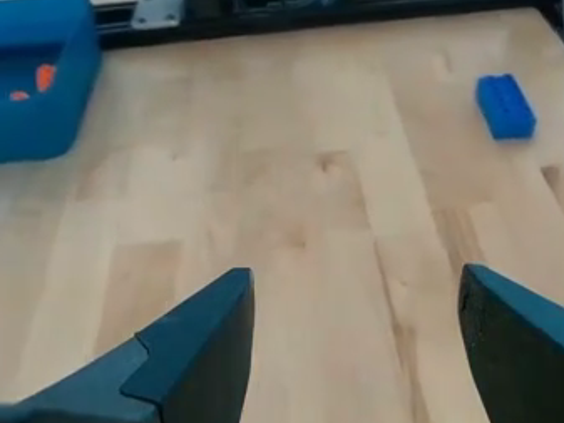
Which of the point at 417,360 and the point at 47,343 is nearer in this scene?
the point at 417,360

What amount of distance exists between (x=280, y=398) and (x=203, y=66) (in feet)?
1.194

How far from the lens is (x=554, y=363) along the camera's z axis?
0.230 ft

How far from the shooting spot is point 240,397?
96 millimetres

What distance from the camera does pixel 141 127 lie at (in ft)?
1.627

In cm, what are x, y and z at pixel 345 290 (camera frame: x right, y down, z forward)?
(4.2, 5.2, 35.6)

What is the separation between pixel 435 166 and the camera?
42.6 centimetres

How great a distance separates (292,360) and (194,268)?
10.0cm

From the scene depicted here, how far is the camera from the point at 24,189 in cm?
45.3

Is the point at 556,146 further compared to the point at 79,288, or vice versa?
the point at 556,146

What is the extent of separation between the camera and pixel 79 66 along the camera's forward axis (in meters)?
0.509

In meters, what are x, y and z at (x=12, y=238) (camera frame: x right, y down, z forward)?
(-0.203, 0.020, 0.417)

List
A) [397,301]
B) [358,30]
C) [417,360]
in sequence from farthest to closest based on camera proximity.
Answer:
[358,30], [397,301], [417,360]

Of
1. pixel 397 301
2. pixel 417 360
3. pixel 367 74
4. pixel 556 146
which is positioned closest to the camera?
pixel 417 360

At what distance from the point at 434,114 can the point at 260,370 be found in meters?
0.275

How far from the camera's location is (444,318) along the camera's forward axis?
13.17 inches

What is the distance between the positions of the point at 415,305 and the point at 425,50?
0.987 ft

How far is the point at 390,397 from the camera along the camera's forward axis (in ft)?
0.997

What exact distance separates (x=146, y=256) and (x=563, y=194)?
1.013ft

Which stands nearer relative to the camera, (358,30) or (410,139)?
(410,139)

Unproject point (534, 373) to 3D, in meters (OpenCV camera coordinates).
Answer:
(0.036, 0.023, 0.075)

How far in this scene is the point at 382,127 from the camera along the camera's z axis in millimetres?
465

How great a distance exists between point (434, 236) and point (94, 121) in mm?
325
